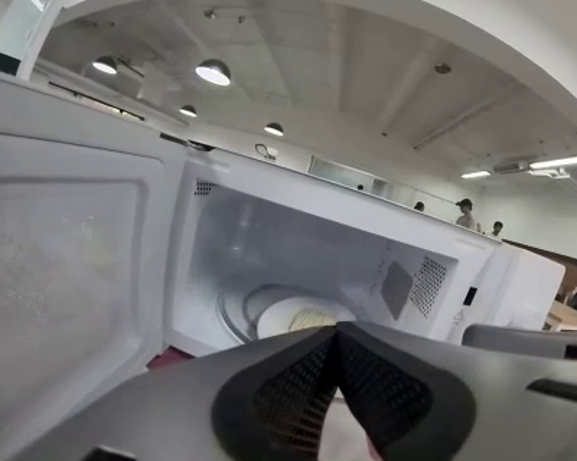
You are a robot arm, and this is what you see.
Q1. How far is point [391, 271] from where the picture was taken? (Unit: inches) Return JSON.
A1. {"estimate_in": 13.8}

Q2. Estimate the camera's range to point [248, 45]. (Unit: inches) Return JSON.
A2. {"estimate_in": 103.8}

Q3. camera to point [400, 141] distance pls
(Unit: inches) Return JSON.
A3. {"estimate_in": 151.9}

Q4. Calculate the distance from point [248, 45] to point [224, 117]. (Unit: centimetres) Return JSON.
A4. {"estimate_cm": 200.4}

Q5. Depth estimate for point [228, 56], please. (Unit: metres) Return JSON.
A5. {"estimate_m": 3.028}

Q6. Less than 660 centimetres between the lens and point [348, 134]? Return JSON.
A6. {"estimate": true}

